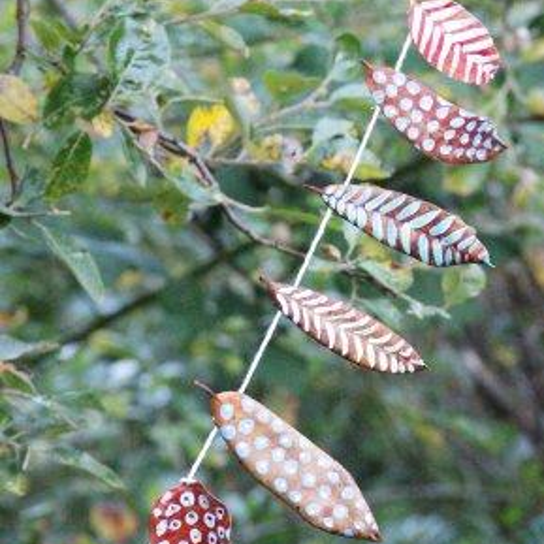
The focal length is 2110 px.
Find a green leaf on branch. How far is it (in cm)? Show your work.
Location: (76, 260)
Edge pixels: (38, 223), (104, 294)
Span in pixels = √((104 - 38)² + (294 - 223)²) = 97 px
Actual span ≈ 4.5 cm
Depth = focal length × actual span / span in pixels = 2110 × 4.5 / 97 = 97.9 cm
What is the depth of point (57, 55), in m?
0.978
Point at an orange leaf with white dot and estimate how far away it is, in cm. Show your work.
Location: (292, 467)
Edge pixels: (213, 398), (379, 539)
Span in pixels = √((379 - 213)² + (539 - 398)²) = 218 px
Actual span ≈ 7.9 cm
Depth = focal length × actual span / span in pixels = 2110 × 7.9 / 218 = 76.5 cm
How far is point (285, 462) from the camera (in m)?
0.768
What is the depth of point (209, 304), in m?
1.369
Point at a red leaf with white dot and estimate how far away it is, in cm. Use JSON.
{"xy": [192, 541], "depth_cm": 77.6}
